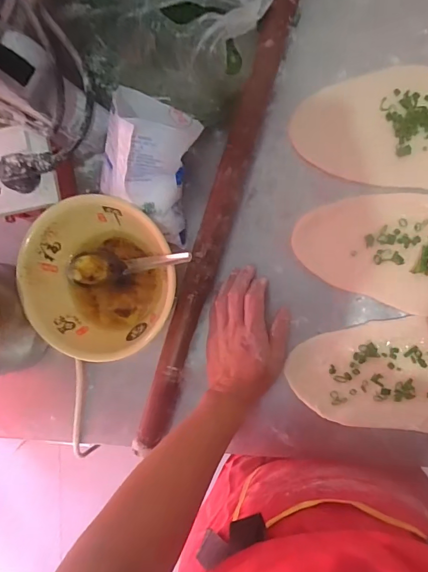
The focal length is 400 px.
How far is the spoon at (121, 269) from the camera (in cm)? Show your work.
Edge pixels: (68, 273), (192, 255)
Physical span across the view ≈ 14.0 cm
Span in pixels = √((192 − 68)² + (273 − 255)²) = 125 px
Distance from the camera = focal length × physical span ÷ span in pixels = 400 × 14.0 ÷ 125 = 44.8 cm
